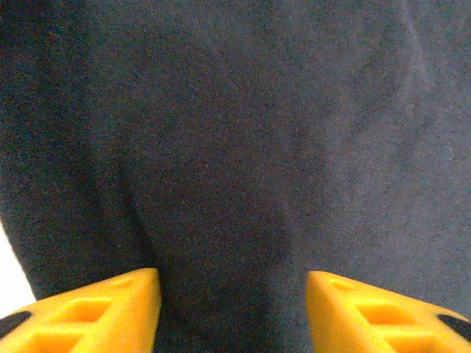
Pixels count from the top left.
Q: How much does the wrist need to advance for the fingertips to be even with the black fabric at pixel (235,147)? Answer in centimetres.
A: Still 3.3 cm.
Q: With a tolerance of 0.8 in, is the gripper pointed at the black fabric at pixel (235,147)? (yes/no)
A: no
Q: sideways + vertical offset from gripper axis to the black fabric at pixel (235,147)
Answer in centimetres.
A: The gripper should go 0.1 cm right and 3.5 cm up.
